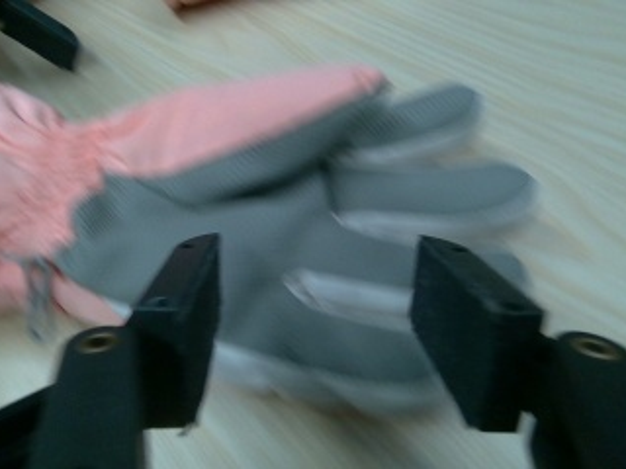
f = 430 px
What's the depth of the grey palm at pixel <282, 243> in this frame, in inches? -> 5.8
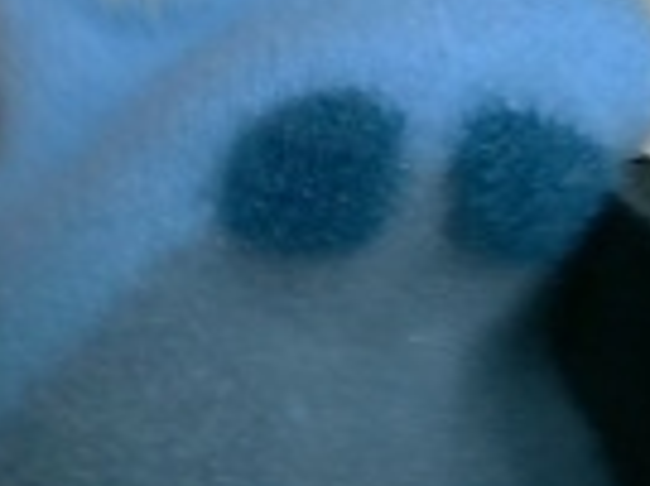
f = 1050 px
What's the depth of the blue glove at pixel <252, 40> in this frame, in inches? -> 3.1
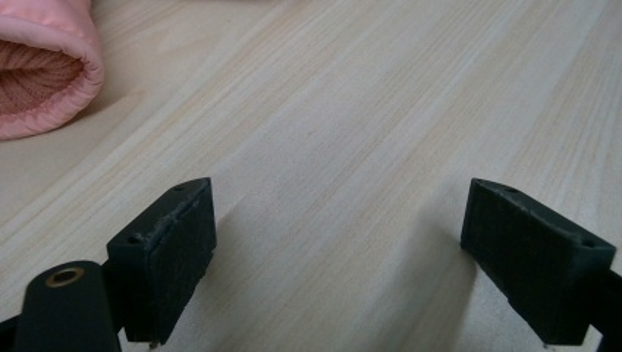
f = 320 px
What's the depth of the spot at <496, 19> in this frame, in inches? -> 5.9
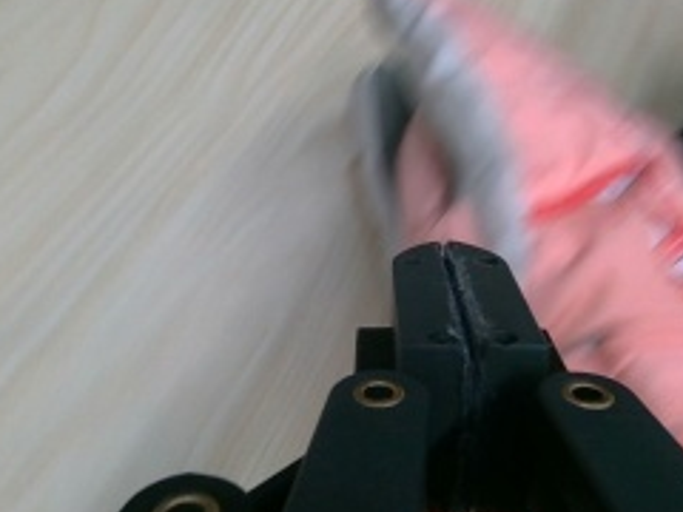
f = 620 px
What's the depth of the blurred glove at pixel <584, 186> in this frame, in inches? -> 6.9
